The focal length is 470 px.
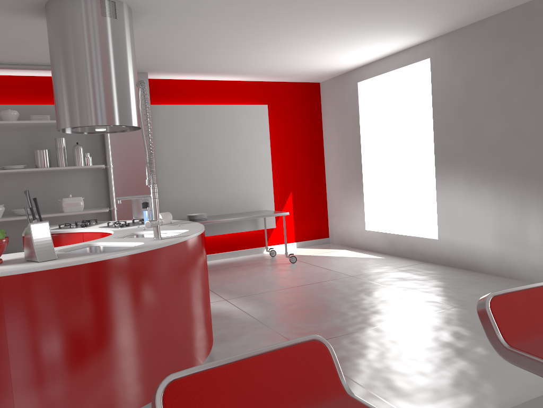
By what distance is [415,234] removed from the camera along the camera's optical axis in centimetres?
608

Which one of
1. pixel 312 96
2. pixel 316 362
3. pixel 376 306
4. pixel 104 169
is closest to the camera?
pixel 316 362

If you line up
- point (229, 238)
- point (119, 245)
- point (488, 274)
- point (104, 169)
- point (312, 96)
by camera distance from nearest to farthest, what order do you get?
point (119, 245)
point (488, 274)
point (104, 169)
point (229, 238)
point (312, 96)

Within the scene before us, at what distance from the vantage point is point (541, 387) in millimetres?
2462

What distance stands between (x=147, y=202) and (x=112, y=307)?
1587mm

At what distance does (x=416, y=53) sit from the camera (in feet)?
18.3

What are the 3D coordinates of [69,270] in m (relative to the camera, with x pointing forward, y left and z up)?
(2.10, 0.90, -0.29)

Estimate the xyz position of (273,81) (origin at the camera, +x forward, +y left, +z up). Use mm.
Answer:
(7202, -37, 1872)

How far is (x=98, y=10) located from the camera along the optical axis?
11.4 ft

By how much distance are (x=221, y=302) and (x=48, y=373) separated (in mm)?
2565

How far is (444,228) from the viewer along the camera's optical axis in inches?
214

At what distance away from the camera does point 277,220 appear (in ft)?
23.9

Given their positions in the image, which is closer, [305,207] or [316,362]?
[316,362]

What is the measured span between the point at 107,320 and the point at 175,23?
9.67ft

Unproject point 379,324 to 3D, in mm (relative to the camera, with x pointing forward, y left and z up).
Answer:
(3612, -833, -923)

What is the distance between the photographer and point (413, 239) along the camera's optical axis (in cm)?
591

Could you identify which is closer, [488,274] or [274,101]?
[488,274]

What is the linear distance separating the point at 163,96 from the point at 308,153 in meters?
2.41

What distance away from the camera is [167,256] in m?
2.52

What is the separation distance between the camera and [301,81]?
731cm

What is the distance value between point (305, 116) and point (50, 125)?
3744 millimetres

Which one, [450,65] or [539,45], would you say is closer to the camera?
[539,45]

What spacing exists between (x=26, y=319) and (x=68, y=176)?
408cm
